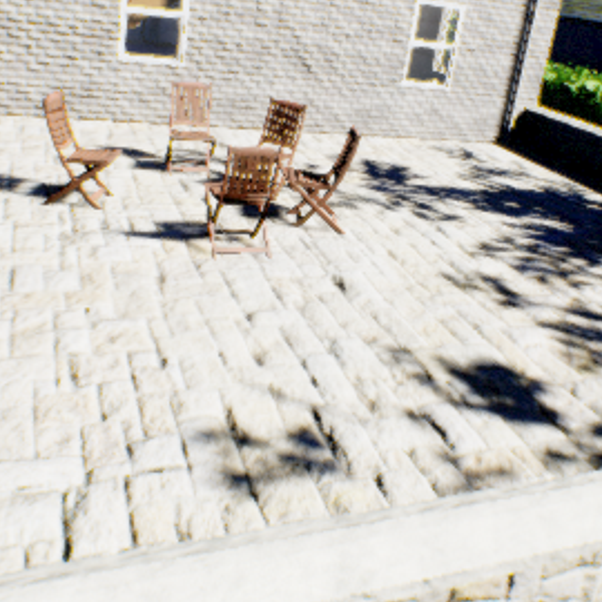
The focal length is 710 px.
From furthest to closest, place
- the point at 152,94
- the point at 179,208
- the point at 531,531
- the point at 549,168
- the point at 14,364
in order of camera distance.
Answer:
the point at 549,168 > the point at 152,94 > the point at 179,208 > the point at 14,364 > the point at 531,531

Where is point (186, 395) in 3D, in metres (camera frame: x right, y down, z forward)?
(-0.74, 0.59, 4.86)

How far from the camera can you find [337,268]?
23.2 feet

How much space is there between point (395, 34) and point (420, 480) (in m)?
9.76

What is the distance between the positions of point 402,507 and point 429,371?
2.65 meters

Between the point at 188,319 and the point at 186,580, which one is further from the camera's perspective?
the point at 188,319

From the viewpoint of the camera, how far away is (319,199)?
837 centimetres

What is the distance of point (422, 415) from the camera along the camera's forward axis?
4.97 m

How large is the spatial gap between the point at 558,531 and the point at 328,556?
3.16 feet

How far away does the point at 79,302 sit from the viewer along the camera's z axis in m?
5.82

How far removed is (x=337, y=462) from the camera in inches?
174

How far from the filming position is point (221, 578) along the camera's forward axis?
2.49 metres

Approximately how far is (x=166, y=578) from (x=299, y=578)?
443 mm

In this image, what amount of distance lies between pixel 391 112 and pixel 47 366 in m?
9.41

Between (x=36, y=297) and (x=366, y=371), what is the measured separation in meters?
2.66

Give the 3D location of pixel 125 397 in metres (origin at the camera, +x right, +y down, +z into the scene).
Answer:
(-1.10, 0.58, 4.75)

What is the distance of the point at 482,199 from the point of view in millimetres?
10033

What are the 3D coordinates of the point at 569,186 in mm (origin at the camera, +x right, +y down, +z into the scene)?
(4475, -1935, 11449)

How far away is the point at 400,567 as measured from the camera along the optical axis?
8.76ft

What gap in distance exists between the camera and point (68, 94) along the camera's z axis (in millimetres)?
10934

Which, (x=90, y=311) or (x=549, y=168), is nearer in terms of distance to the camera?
(x=90, y=311)

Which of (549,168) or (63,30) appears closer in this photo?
(63,30)

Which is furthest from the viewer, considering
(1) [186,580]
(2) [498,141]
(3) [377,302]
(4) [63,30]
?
(2) [498,141]
